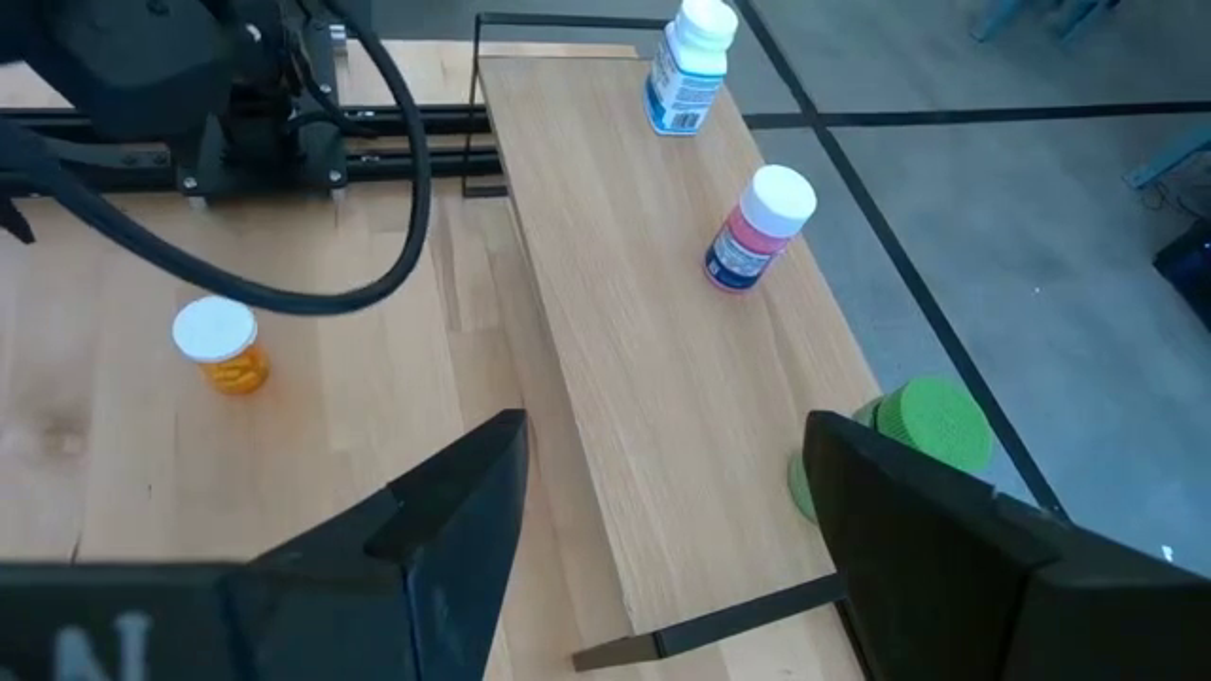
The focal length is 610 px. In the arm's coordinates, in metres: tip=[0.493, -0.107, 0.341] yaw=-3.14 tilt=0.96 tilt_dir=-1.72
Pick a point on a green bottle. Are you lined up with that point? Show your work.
Green bottle: pixel (928, 436)
Going straight down, the gripper lands at: (505, 649)
Offset right in the image ≈ 0.147 m
Offset up in the image ≈ 0.059 m
Image right, in the arm's axes = (cos(yaw), sin(yaw)) = (cos(-3.14), sin(-3.14)) = (-1.000, -0.002)
Image up, in the arm's axes = (-sin(yaw), cos(yaw)) = (0.002, -1.000)
Move = offset right * image right + offset up * image up = 0.147 * (-1.000, -0.002) + 0.059 * (0.002, -1.000) = (-0.147, -0.059) m
Target = tip + move = (0.493, -0.107) + (-0.147, -0.059) = (0.346, -0.166) m
Length of the move = sqrt((-0.147)^2 + (-0.059)^2) = 0.158 m
Lined up (within 0.02 m)? 0.158 >= 0.02, so no
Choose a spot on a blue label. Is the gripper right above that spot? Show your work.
Blue label: pixel (685, 67)
Going straight down, the gripper lands at: (505, 649)
Offset right in the image ≈ 0.072 m
Offset up in the image ≈ 0.328 m
Image right, in the arm's axes = (cos(yaw), sin(yaw)) = (cos(-3.14), sin(-3.14)) = (-1.000, -0.002)
Image up, in the arm's axes = (-sin(yaw), cos(yaw)) = (0.002, -1.000)
Move = offset right * image right + offset up * image up = 0.072 * (-1.000, -0.002) + 0.328 * (0.002, -1.000) = (-0.071, -0.328) m
Target = tip + move = (0.493, -0.107) + (-0.071, -0.328) = (0.422, -0.435) m
Length of the move = sqrt((-0.071)^2 + (-0.328)^2) = 0.336 m
Lined up (within 0.02 m)? 0.336 >= 0.02, so no
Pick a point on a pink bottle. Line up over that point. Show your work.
Pink bottle: pixel (761, 227)
Going straight down, the gripper lands at: (505, 649)
Offset right in the image ≈ 0.108 m
Offset up in the image ≈ 0.196 m
Image right, in the arm's axes = (cos(yaw), sin(yaw)) = (cos(-3.14), sin(-3.14)) = (-1.000, -0.002)
Image up, in the arm's axes = (-sin(yaw), cos(yaw)) = (0.002, -1.000)
Move = offset right * image right + offset up * image up = 0.108 * (-1.000, -0.002) + 0.196 * (0.002, -1.000) = (-0.108, -0.196) m
Target = tip + move = (0.493, -0.107) + (-0.108, -0.196) = (0.385, -0.303) m
Length of the move = sqrt((-0.108)^2 + (-0.196)^2) = 0.224 m
Lined up already (within 0.02 m)? 0.224 >= 0.02, so no
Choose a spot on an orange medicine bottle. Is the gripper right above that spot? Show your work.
Orange medicine bottle: pixel (224, 345)
Going straight down, the gripper lands at: (505, 649)
Offset right in the image ≈ -0.196 m
Offset up in the image ≈ 0.156 m
Image right, in the arm's axes = (cos(yaw), sin(yaw)) = (cos(-3.14), sin(-3.14)) = (-1.000, -0.002)
Image up, in the arm's axes = (-sin(yaw), cos(yaw)) = (0.002, -1.000)
Move = offset right * image right + offset up * image up = -0.196 * (-1.000, -0.002) + 0.156 * (0.002, -1.000) = (0.196, -0.156) m
Target = tip + move = (0.493, -0.107) + (0.196, -0.156) = (0.689, -0.263) m
Length of the move = sqrt(0.196^2 + (-0.156)^2) = 0.251 m
Lined up (within 0.02 m)? 0.251 >= 0.02, so no
